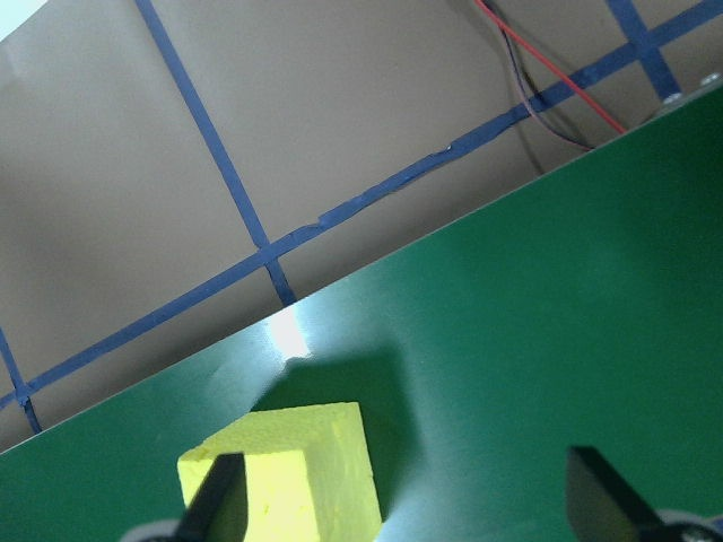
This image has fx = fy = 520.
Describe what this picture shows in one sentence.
A yellow block sits on a dark green surface near two dark gripper fingertips, with a beige area crossed by blue lines and red and dark wires beyond it.

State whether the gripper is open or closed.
Open

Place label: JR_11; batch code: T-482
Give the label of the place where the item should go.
JR_11

Give the depth of the block at x=287, y=468 relative to the camera.
0.191 metres

